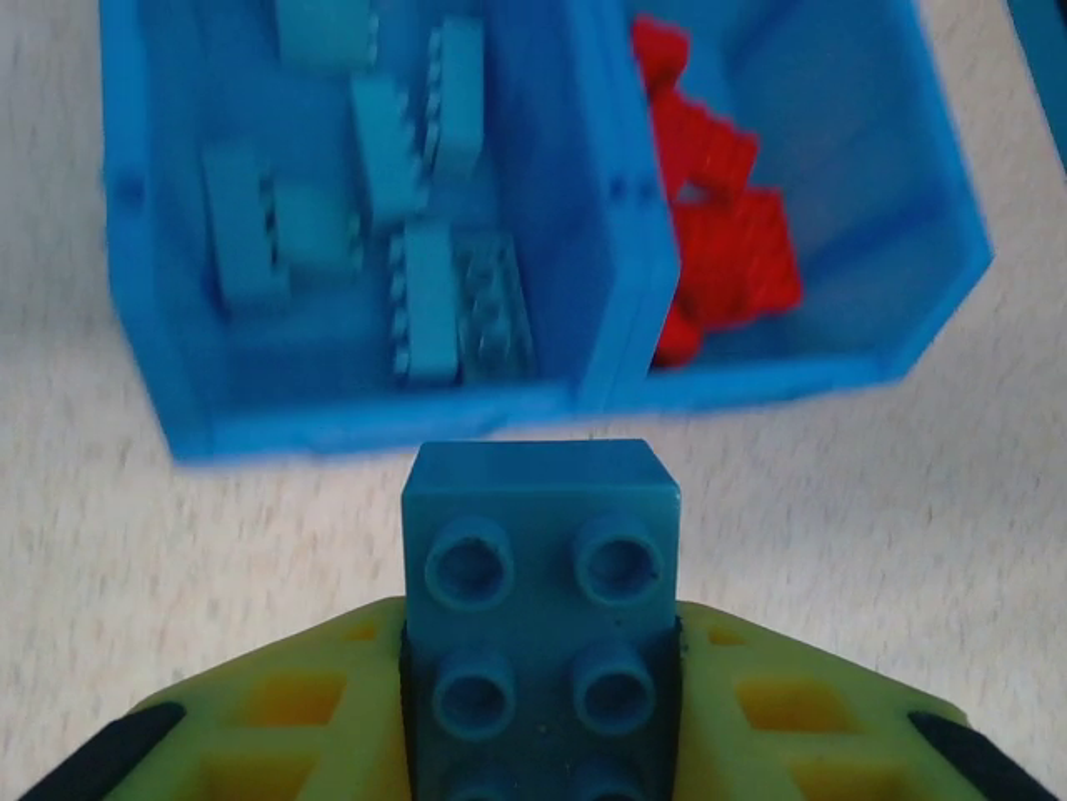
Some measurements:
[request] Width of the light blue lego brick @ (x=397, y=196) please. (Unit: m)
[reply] Roughly 0.023 meters
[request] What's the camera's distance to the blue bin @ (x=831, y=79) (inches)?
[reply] Roughly 12.2 inches
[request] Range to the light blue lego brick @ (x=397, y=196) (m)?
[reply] Roughly 0.273 meters
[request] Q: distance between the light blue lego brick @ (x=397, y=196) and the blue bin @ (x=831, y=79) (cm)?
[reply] Roughly 21.5 centimeters
